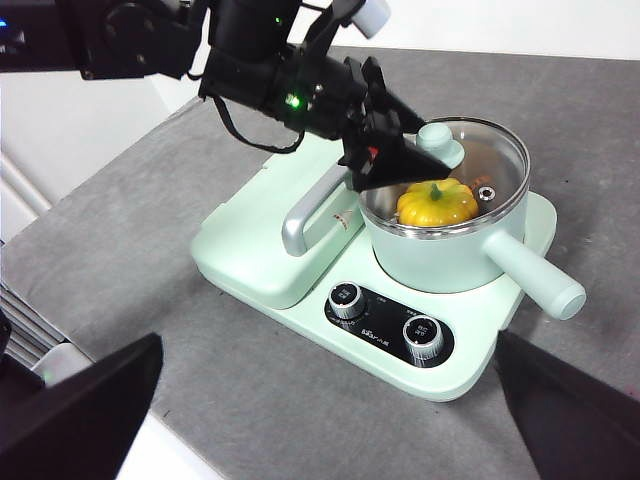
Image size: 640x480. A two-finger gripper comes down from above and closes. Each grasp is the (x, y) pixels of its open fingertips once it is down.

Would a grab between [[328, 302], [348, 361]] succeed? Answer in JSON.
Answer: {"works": false, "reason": "finger_hits_object"}

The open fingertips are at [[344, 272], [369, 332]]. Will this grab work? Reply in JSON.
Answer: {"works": true}

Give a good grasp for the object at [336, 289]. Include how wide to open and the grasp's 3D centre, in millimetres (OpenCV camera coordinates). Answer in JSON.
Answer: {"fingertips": [[342, 275], [356, 333]], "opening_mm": 73, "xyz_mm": [21, 64, 449]}

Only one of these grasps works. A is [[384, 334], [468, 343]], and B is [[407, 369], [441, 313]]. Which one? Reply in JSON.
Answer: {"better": "A", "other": "blocked"}

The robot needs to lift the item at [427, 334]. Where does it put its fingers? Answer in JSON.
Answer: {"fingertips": [[394, 345], [456, 334]]}

